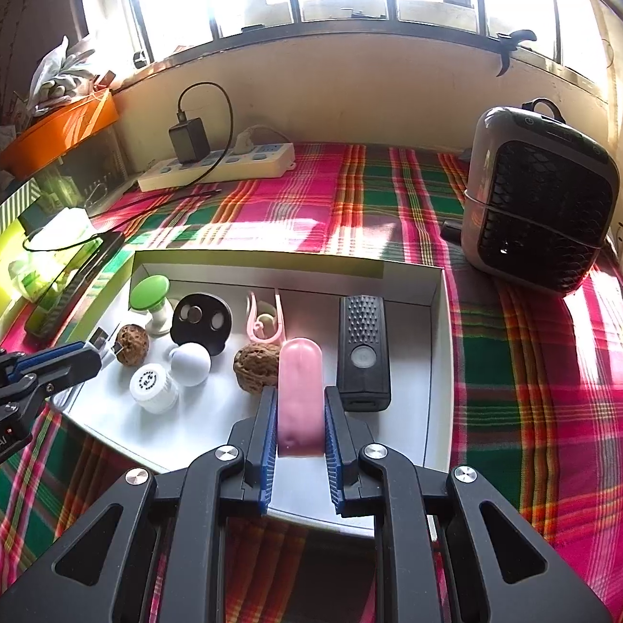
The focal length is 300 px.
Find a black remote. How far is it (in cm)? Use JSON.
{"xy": [363, 384], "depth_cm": 13.7}
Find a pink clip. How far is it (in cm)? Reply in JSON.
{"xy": [265, 329], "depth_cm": 17.7}
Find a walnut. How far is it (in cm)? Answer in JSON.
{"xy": [134, 340], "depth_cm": 17.5}
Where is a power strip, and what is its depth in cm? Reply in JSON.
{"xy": [265, 161], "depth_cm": 33.4}
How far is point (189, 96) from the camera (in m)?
0.378
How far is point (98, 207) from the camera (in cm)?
42.3
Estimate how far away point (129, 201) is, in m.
0.403
